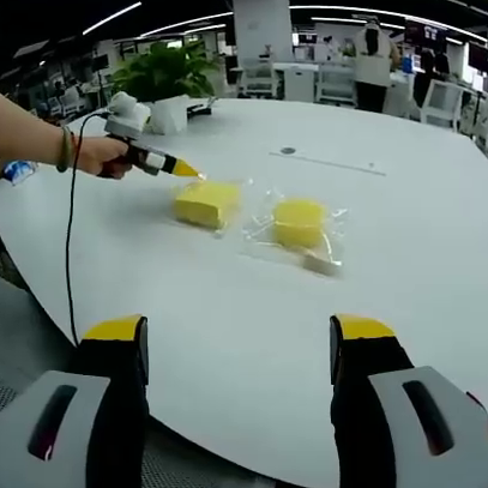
Between saying the green plant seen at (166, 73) is on the photo's right and saying it is on the photo's left, which is the mistake, the first or the second?
[A] the first [B] the second
A
In a y-up frame laid over the photo, is the y component of the offset vector from the green plant toward the bagged yellow block seen at (205, 203) positive or negative?
[A] negative [B] positive
A
Drag the green plant horizontally toward the nearest side edge of the frame. Which of its sides is at the front, right or left?
[A] left [B] right
A
To make 'the bagged yellow block seen at (205, 203) is ___ the camera than the green plant' false, which would you put in the blank, closer to or farther from?
[A] farther from [B] closer to
A
A helper must lay a rope straight from the camera to one object. Which requires the shortest rope, the bagged yellow block seen at (205, 203) or the green plant?
[A] the green plant [B] the bagged yellow block
B
